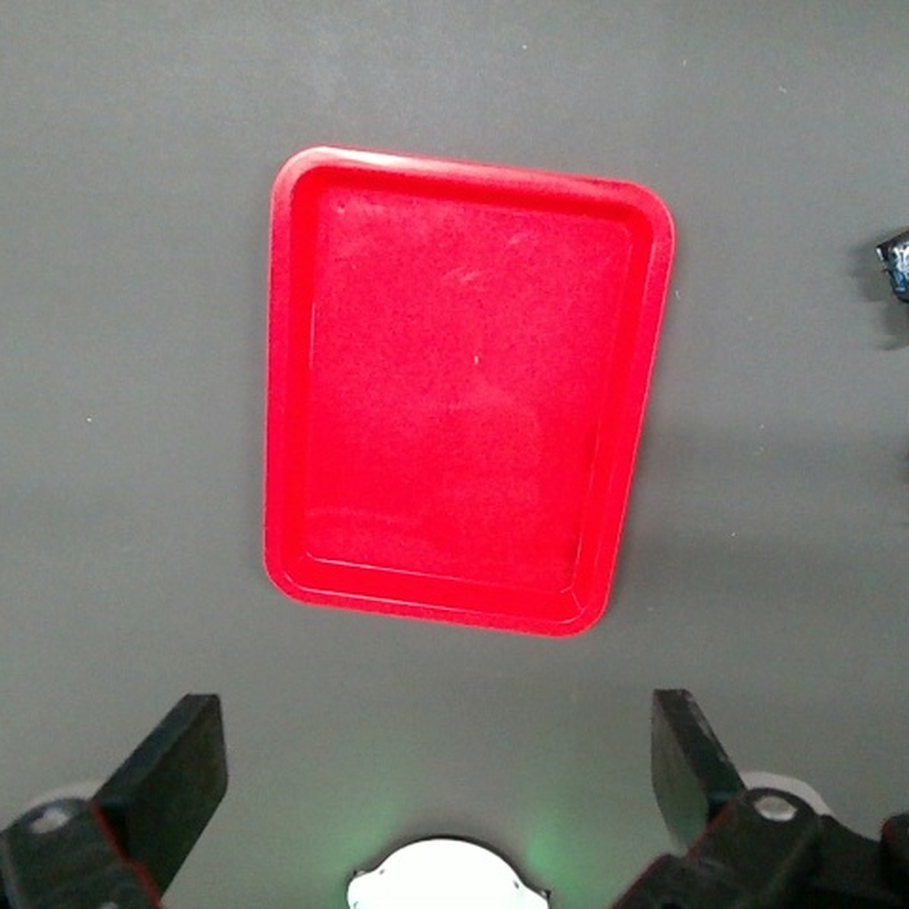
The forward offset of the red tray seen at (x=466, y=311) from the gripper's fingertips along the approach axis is 37.1cm.
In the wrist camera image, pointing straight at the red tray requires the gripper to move up.
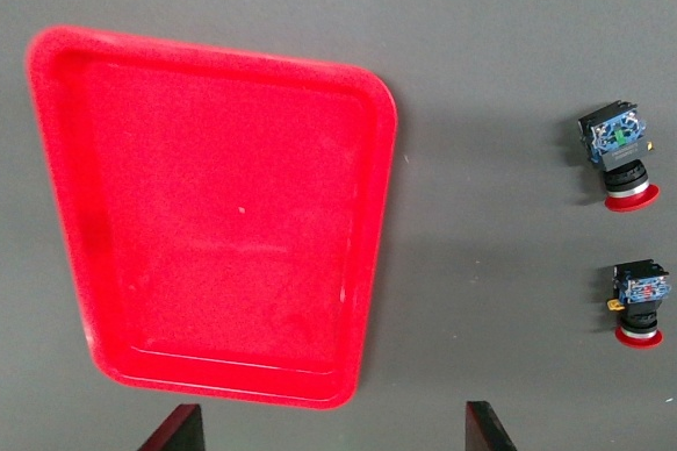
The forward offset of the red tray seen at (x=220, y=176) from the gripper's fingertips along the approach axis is 22.5cm.
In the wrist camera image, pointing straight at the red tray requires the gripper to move up.
